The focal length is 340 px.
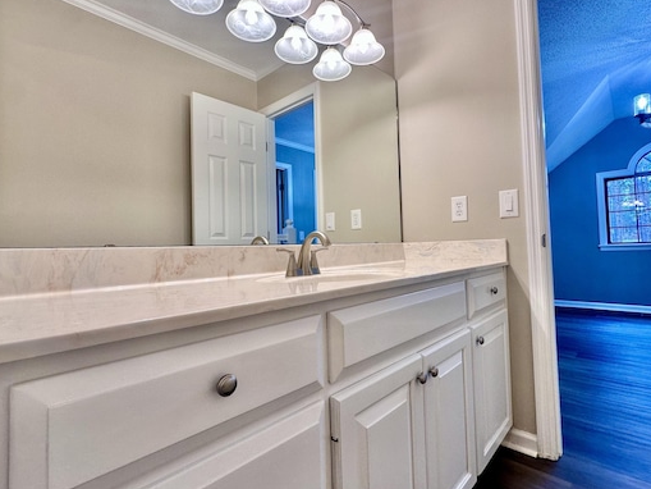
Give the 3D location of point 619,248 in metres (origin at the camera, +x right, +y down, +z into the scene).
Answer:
(3.64, 0.05, 4.07)

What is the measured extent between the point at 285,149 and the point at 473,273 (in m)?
0.87

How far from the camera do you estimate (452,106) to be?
166 cm

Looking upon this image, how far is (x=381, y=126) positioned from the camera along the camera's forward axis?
1851mm

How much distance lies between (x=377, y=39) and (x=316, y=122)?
2.41 feet

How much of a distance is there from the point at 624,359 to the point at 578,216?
8.12ft

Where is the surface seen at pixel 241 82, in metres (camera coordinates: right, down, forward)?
(-0.30, -0.58, 1.23)

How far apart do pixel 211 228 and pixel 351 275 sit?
0.49 metres

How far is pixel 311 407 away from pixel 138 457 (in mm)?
293

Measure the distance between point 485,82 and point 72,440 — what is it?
1.82 metres

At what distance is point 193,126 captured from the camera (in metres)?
1.10

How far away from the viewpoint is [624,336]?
3.13 metres

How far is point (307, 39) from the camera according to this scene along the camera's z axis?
4.86 ft

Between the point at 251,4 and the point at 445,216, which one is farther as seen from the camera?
the point at 445,216

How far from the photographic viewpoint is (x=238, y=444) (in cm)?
52

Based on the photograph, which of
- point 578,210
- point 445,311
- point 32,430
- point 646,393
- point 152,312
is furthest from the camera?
point 578,210

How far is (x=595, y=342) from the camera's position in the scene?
2.97m

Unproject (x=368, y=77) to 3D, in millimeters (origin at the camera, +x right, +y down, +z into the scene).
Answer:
(237, -896, 1806)

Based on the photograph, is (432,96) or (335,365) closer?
(335,365)

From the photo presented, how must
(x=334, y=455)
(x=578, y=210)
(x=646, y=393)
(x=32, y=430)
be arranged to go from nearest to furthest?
(x=32, y=430) < (x=334, y=455) < (x=646, y=393) < (x=578, y=210)

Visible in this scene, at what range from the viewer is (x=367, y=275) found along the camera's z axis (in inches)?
46.6

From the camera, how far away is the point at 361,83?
1.77 m

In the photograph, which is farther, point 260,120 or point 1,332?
point 260,120
